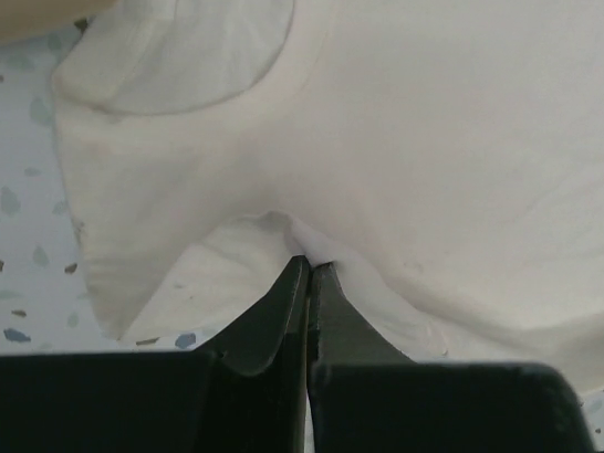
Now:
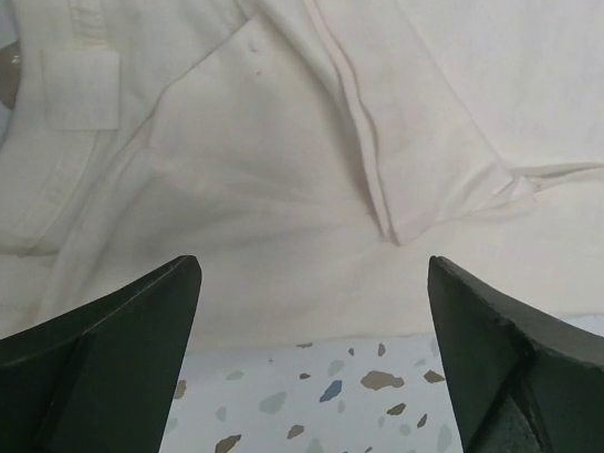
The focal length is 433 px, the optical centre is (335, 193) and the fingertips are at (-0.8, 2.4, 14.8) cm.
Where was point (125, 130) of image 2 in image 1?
[177, 24]
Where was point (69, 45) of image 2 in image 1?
out of view
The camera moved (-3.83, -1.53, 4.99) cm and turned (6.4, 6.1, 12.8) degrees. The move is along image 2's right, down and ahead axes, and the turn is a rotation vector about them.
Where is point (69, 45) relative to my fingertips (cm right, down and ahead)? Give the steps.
Match in image 1: out of view, so can't triangulate
Depth by eye ≈ 16.4 cm
Right of the camera ≈ -10.3 cm
Down from the camera ≈ -5.7 cm
From the fingertips = (right, down, depth) - fingertips = (-10.3, -5.7, 16.4) - (-0.8, 2.4, 14.8) = (-9.5, -8.1, 1.6) cm
Between the fingers? no
